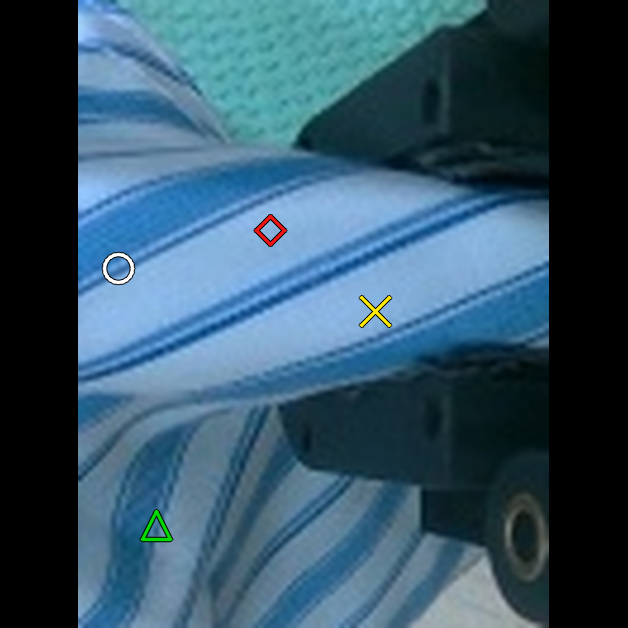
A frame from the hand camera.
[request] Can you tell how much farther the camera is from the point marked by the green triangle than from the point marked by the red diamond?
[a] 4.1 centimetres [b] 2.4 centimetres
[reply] [b] 2.4 centimetres
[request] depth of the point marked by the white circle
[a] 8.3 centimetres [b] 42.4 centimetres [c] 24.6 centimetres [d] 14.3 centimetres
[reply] [a] 8.3 centimetres
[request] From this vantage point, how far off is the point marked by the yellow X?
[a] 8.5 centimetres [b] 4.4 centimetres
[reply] [a] 8.5 centimetres
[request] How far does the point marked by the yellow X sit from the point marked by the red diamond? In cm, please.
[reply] 1.1 centimetres
